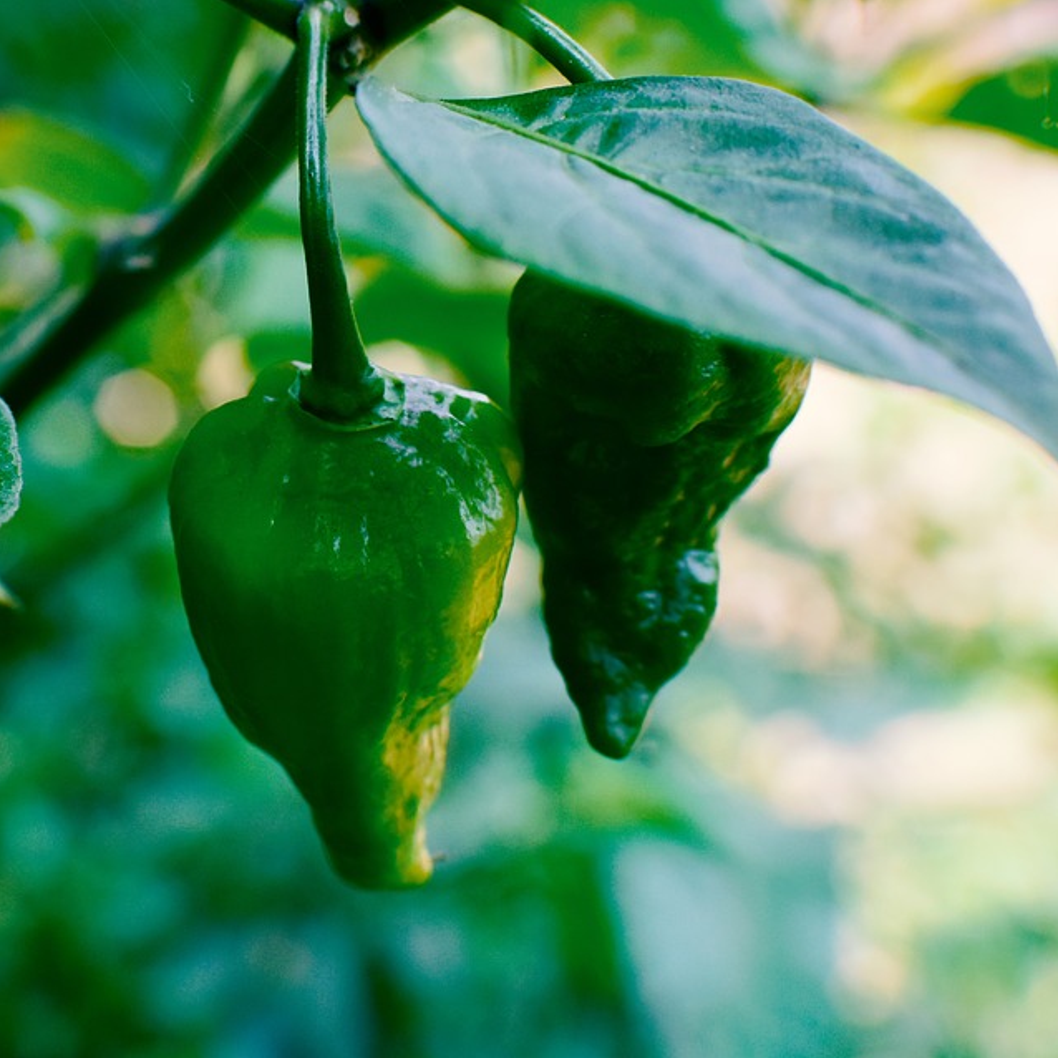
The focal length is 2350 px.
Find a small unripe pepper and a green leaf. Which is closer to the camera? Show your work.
Small unripe pepper: at (347, 594), depth ≈ 20.5 cm
Green leaf: at (740, 232), depth ≈ 17.9 cm
Comparison: 17.9 < 20.5
Closer: green leaf
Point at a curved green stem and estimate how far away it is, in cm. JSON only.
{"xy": [317, 232], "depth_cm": 19.7}
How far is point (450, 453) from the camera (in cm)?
21.1
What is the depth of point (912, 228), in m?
0.18
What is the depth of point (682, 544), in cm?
23.1
